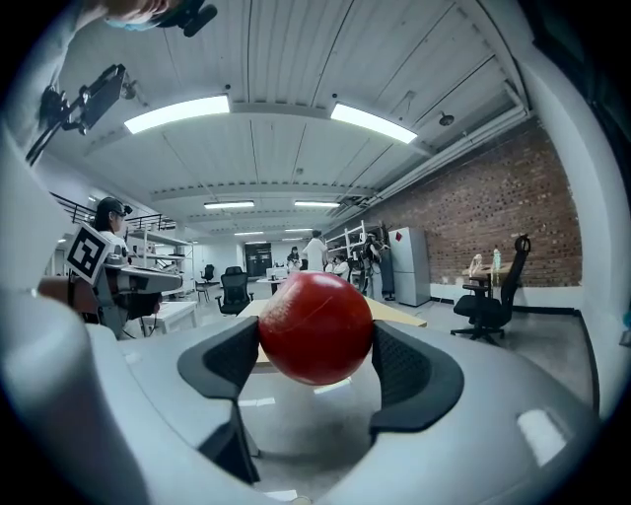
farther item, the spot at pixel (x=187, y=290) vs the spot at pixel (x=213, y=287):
spot at pixel (x=213, y=287)
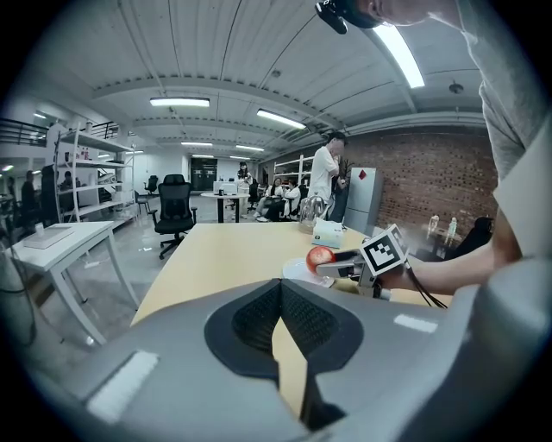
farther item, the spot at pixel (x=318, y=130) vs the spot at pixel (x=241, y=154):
spot at pixel (x=241, y=154)
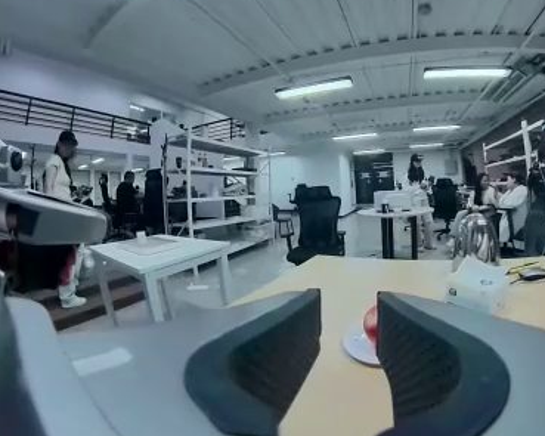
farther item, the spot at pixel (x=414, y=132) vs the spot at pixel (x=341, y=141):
spot at pixel (x=341, y=141)
